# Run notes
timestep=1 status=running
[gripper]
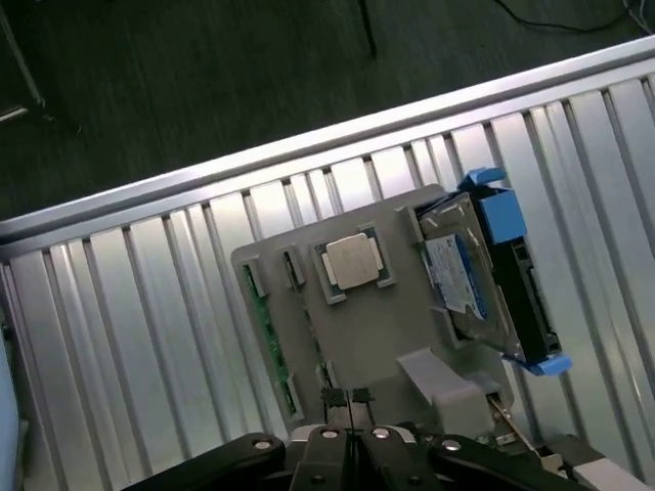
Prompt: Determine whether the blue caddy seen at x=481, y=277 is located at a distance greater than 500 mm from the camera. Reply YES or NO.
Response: NO

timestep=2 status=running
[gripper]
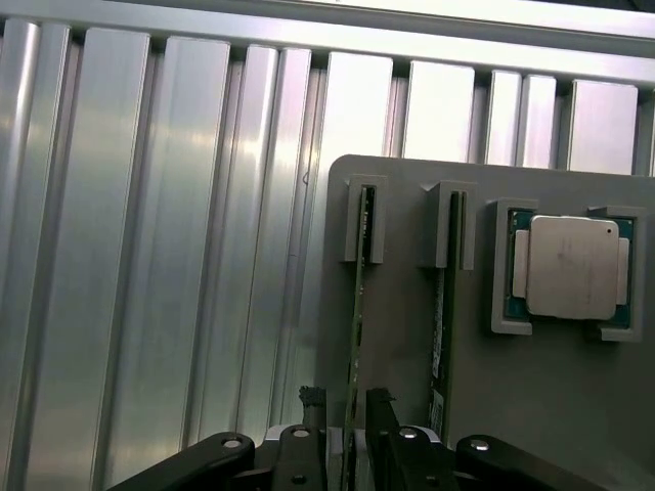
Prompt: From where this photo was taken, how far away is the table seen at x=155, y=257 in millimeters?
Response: 186 mm

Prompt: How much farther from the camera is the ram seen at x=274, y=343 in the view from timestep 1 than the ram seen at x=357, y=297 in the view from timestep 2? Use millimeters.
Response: 191 mm

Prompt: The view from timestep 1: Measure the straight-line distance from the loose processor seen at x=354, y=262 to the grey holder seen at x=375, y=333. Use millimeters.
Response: 69 mm

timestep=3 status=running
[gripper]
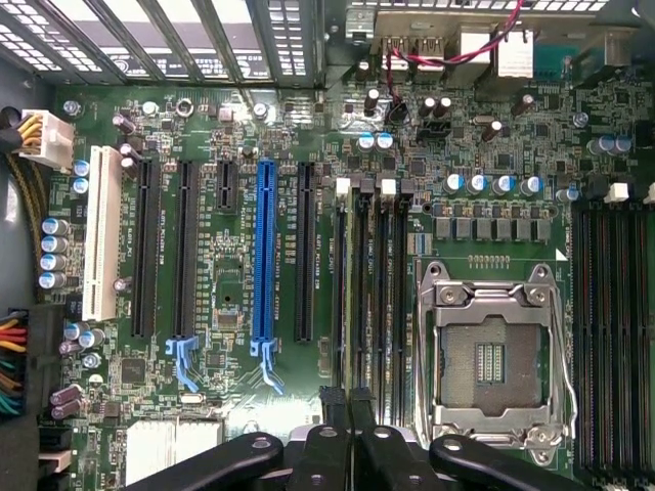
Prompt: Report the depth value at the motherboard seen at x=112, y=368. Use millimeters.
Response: 206 mm

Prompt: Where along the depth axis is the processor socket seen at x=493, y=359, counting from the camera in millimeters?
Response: 205 mm

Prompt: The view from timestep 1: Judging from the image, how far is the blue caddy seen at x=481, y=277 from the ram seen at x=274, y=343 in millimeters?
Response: 190 mm

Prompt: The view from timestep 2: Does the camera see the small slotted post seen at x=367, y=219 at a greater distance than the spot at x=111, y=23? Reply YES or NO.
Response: NO

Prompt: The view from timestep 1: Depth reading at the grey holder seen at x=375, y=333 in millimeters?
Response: 367 mm

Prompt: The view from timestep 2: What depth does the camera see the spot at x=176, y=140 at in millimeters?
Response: 189 mm

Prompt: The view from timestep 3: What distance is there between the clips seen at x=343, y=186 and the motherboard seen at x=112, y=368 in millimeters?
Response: 150 mm

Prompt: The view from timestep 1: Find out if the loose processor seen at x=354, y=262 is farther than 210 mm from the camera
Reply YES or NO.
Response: YES

